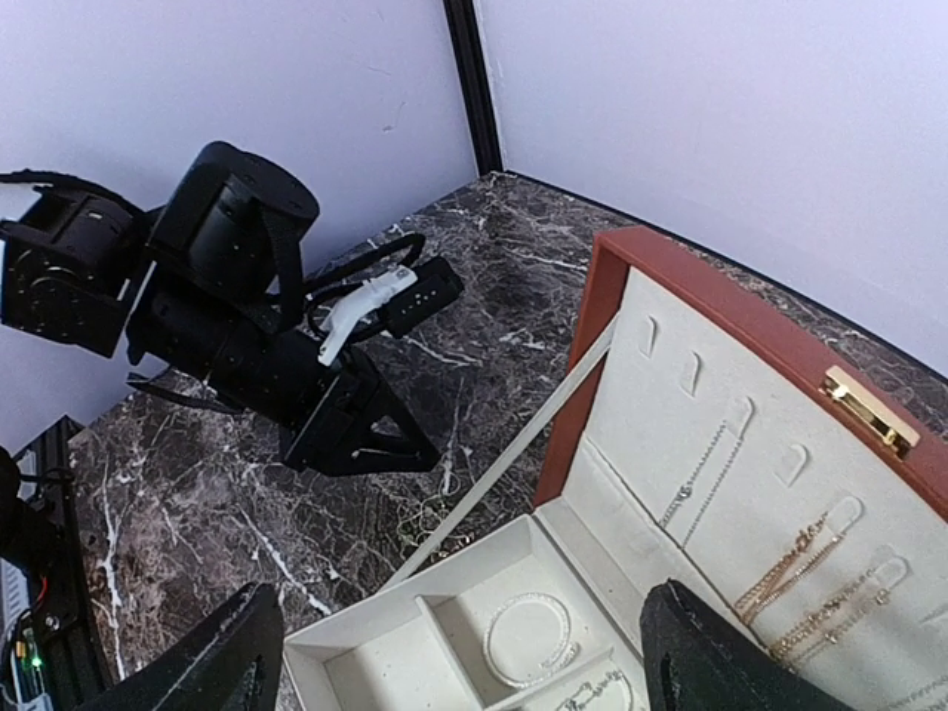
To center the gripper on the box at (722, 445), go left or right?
right
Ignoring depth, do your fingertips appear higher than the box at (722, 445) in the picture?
no
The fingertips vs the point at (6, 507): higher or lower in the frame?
lower
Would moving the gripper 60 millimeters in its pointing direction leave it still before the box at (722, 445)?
yes
